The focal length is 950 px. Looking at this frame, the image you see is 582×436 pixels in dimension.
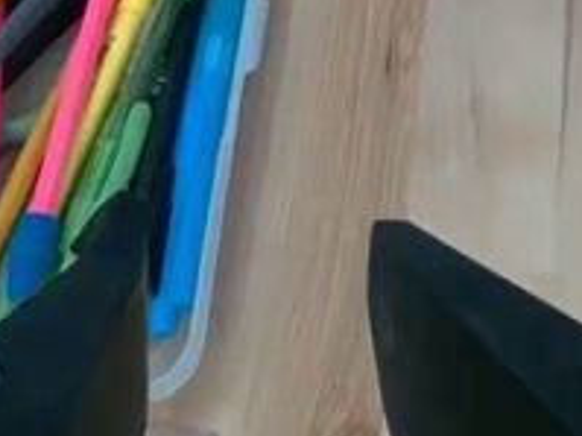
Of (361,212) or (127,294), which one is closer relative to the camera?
(127,294)

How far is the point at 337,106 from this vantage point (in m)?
0.30

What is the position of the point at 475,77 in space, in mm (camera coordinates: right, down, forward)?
(58, -45, 306)

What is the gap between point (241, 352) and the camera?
11.05 inches

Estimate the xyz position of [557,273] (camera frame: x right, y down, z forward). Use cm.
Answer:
(7.6, 1.5, 28.7)

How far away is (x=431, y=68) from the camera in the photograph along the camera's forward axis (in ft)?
1.01

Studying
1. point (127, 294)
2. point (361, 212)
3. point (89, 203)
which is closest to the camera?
point (127, 294)

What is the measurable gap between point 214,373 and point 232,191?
0.06 m

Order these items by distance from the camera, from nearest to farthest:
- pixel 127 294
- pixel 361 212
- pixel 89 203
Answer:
1. pixel 127 294
2. pixel 89 203
3. pixel 361 212

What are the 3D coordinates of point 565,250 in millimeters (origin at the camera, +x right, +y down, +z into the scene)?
(79, 8, 289)

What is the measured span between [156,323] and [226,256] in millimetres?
37

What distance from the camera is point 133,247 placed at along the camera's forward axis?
9.8 centimetres

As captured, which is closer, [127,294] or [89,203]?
[127,294]

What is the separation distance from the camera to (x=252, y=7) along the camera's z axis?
286 millimetres

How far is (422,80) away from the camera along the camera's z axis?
0.31m

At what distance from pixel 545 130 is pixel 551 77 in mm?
18

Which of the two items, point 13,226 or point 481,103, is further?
point 481,103

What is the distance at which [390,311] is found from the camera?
100mm

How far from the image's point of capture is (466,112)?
30.2 cm

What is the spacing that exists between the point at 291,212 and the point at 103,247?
0.647ft

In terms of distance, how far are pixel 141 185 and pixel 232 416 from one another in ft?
0.23

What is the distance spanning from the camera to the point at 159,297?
0.26 meters

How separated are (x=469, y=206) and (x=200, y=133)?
0.08m
